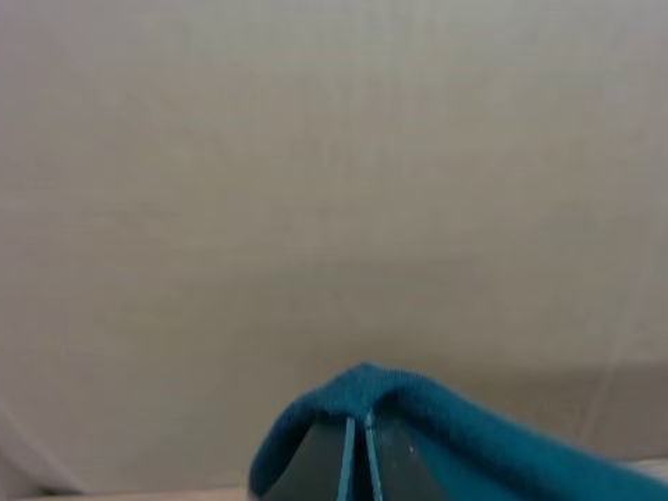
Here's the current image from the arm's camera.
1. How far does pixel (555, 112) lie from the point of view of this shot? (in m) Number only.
0.318
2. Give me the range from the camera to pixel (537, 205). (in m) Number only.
0.361
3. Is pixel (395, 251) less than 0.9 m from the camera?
Yes.
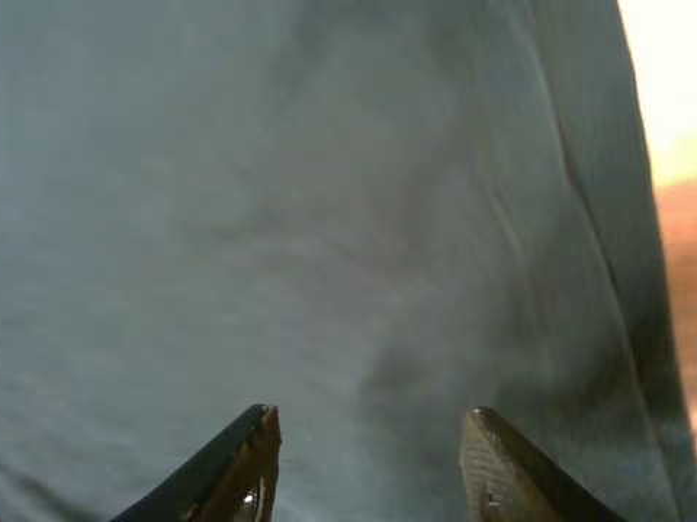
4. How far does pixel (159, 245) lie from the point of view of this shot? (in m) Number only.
0.174
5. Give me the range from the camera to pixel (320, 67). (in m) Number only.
0.138
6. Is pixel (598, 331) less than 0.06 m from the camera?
No.
